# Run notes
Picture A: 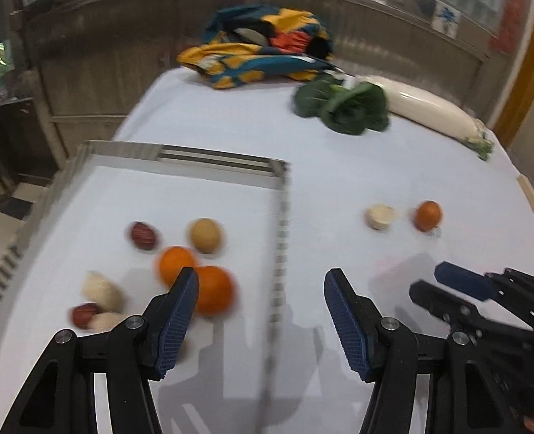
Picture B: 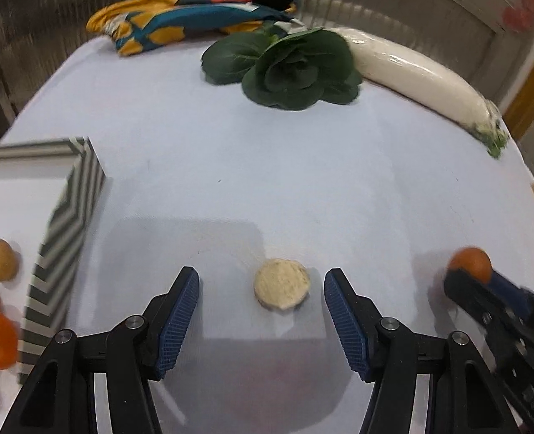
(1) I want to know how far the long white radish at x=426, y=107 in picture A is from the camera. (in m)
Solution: 0.385m or so.
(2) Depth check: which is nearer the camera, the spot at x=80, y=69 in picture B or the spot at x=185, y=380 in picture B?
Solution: That's the spot at x=185, y=380 in picture B.
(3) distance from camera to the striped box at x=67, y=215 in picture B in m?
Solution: It's about 0.105m away.
